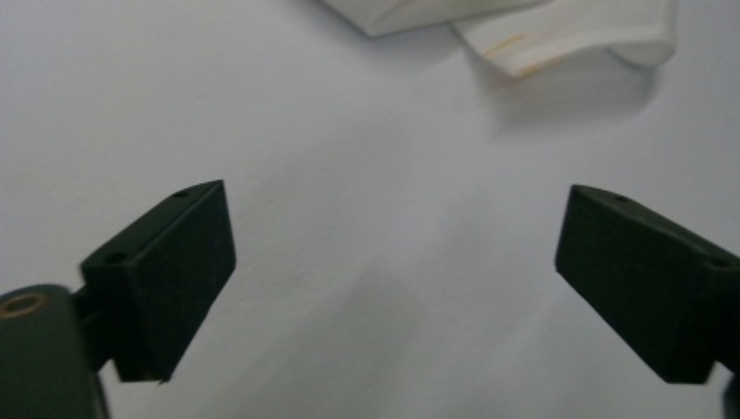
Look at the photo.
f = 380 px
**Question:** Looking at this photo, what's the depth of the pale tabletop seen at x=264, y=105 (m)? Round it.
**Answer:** 0.19 m

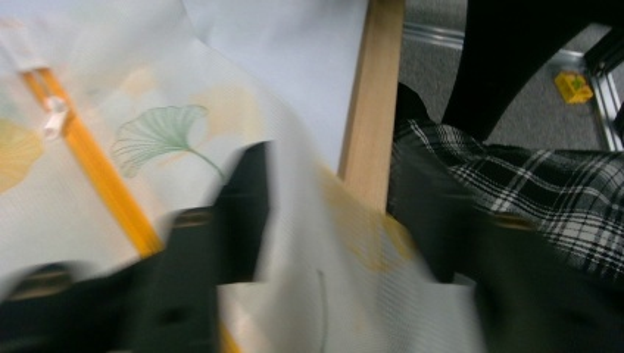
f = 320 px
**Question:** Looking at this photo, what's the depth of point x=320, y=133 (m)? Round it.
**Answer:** 0.21 m

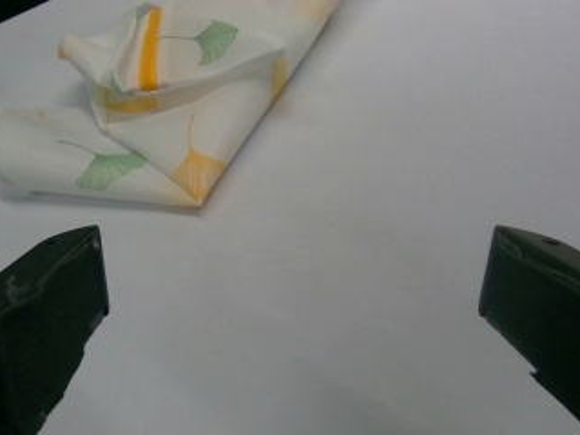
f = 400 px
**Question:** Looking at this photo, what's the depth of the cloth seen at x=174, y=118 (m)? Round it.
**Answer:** 0.25 m

